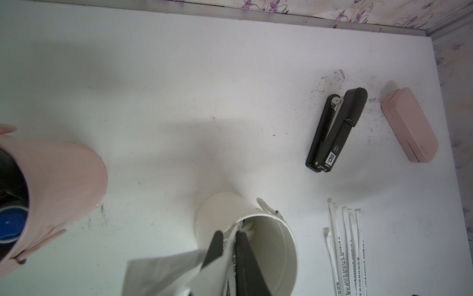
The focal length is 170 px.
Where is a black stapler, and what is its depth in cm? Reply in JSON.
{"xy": [342, 110], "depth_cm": 28.8}
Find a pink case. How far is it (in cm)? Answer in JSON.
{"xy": [403, 112], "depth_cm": 35.8}
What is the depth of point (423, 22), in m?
0.457
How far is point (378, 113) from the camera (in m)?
0.376
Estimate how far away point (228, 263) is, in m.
0.074
